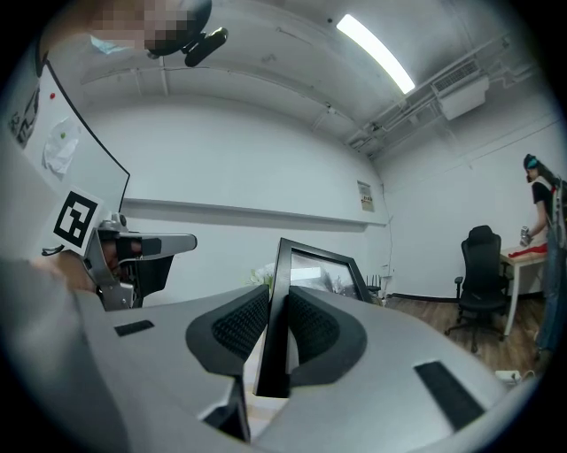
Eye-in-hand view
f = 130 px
The picture puts point (x=230, y=246) at a depth of 1.30 metres.
In the comparison between point (x=171, y=299) and point (x=375, y=126), the closer to the camera is point (x=171, y=299).
The z-distance from the camera to point (x=386, y=233) is 2.09 metres.
